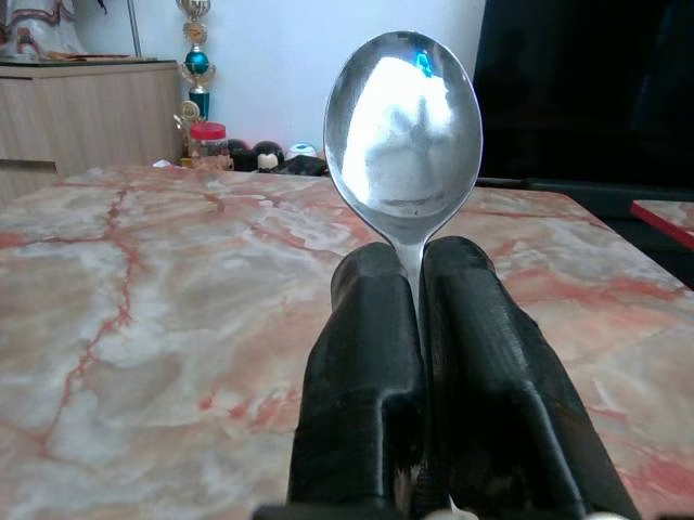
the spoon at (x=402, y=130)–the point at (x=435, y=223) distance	0.027 meters.
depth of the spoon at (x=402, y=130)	0.112 meters.
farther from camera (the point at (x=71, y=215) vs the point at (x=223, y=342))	The point at (x=71, y=215).
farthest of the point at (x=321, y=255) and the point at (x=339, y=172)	The point at (x=321, y=255).
